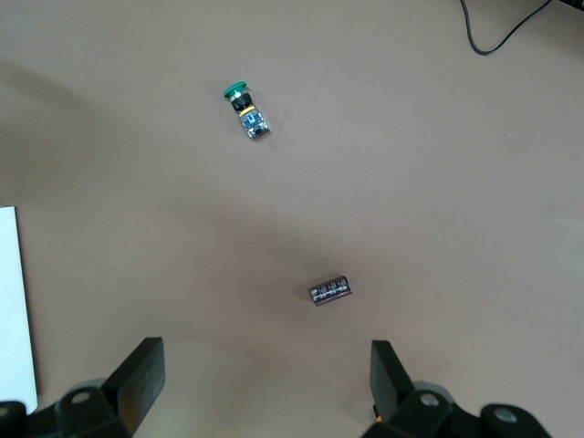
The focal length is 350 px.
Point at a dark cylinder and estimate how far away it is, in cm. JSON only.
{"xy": [330, 290], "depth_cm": 55.6}
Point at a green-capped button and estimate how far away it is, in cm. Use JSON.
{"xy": [244, 109], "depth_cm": 51.0}
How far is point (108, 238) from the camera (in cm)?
57.2
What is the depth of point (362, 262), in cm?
57.2
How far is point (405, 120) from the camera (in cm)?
53.7
